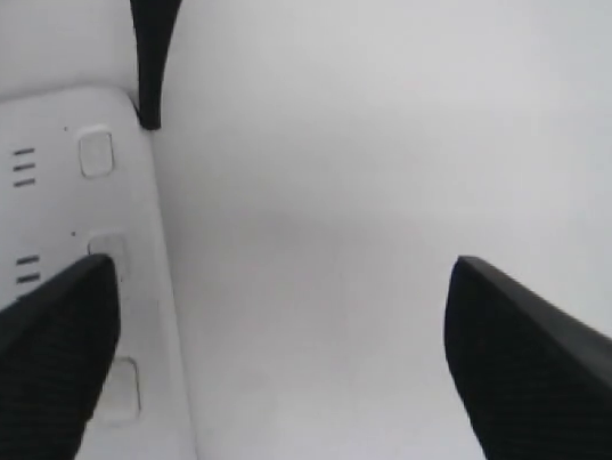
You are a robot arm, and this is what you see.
Which direction, right or left, would a camera pan that heads away from the white power strip?
Answer:
Right
Would you need to add to the white power strip's x-coordinate to reach the centre's x?
Answer:
Yes
